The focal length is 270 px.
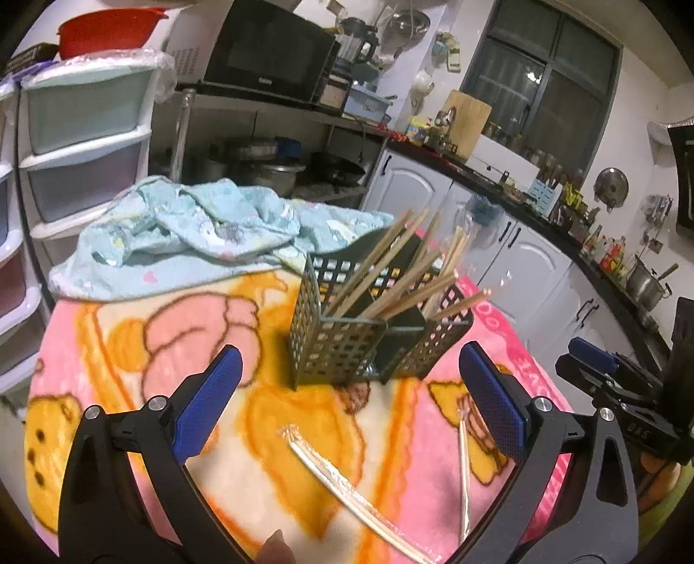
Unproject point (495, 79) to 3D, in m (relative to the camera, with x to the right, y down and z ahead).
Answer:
(1.169, -1.544, 1.428)

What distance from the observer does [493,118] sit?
5.044ft

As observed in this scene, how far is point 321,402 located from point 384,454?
8.5 cm

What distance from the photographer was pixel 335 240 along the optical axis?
1.599 ft

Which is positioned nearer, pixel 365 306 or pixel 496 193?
pixel 365 306

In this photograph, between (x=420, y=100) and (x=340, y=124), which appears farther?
(x=420, y=100)

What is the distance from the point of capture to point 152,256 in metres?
0.310

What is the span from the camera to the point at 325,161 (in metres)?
1.336

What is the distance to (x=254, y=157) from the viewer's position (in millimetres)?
824

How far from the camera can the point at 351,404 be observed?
26.2 cm

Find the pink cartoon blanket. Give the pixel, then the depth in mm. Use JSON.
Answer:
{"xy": [130, 347], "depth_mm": 207}

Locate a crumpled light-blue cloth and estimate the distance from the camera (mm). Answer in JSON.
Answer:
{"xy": [195, 226], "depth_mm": 355}

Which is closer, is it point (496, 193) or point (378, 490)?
point (378, 490)

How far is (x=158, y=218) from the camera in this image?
1.032ft

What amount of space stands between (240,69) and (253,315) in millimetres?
587

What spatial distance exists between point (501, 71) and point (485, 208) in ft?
4.622

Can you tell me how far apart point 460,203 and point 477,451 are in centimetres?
130.1

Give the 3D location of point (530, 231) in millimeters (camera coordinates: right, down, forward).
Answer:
(975, -235, 1163)

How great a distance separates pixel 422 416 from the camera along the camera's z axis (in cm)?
27.5

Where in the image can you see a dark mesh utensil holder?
(347, 343)
